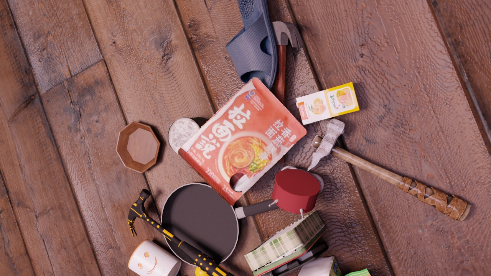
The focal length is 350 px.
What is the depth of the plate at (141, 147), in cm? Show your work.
Opposite edges: (138, 122), (139, 172)
True size across the line of sight ≈ 12.9 cm
Size in pixels = sqrt((139 - 138)^2 + (172 - 122)^2) = 50 px
Depth = focal length * true size / size in pixels = 350 * 12.9 / 50 = 90.3 cm
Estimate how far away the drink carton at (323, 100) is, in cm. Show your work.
Opposite edges: (298, 111), (356, 95)
True size across the line of sight ≈ 12.3 cm
Size in pixels = sqrt((356 - 298)^2 + (111 - 95)^2) = 60 px
Depth = focal length * true size / size in pixels = 350 * 12.3 / 60 = 71.8 cm
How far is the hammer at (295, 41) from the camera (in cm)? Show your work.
Opposite edges: (283, 21), (284, 104)
True size across the line of sight ≈ 17.7 cm
Size in pixels = sqrt((284 - 283)^2 + (104 - 21)^2) = 83 px
Depth = focal length * true size / size in pixels = 350 * 17.7 / 83 = 74.6 cm
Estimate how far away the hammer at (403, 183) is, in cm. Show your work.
Opposite edges: (314, 152), (470, 205)
True size across the line of sight ≈ 33.1 cm
Size in pixels = sqrt((470 - 314)^2 + (205 - 152)^2) = 165 px
Depth = focal length * true size / size in pixels = 350 * 33.1 / 165 = 70.2 cm
